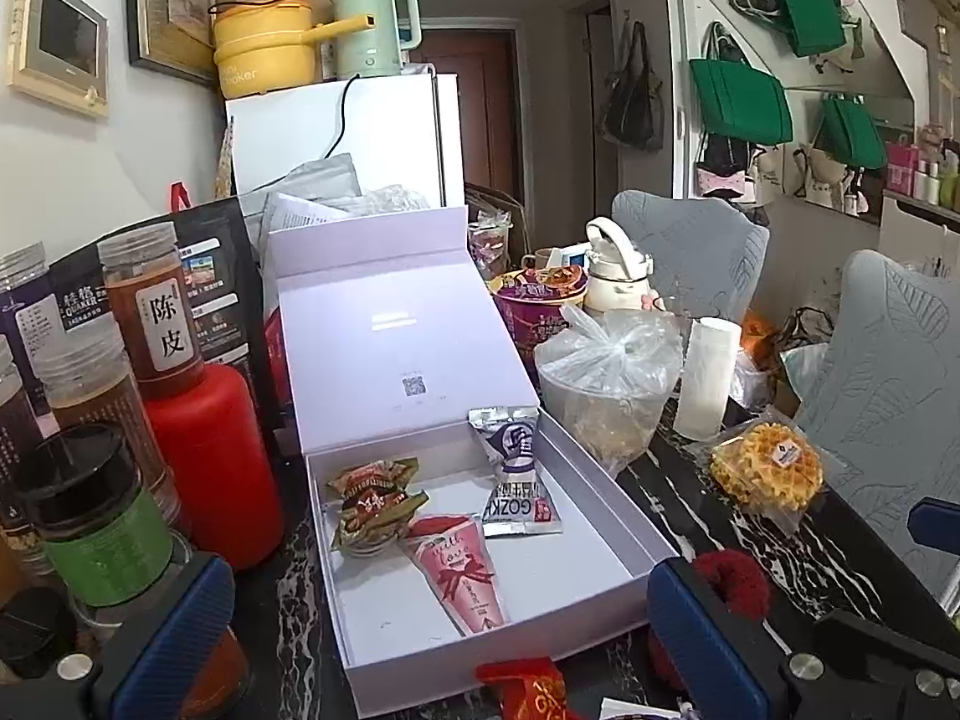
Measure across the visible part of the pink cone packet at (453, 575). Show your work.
True span ≈ 4.8 cm
Opposite edges: (429, 584), (490, 562)
Span in the image = √((490 - 429)² + (584 - 562)²) = 65 px
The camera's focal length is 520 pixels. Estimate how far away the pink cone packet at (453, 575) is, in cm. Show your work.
Distance = focal length × true span / span in the image = 520 × 4.8 / 65 = 38.4 cm
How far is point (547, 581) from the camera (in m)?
0.36
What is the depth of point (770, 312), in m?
2.04
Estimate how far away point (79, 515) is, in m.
0.19
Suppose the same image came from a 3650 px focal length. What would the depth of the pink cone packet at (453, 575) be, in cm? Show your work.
Distance = focal length × true span / span in the image = 3650 × 4.8 / 65 = 269.5 cm
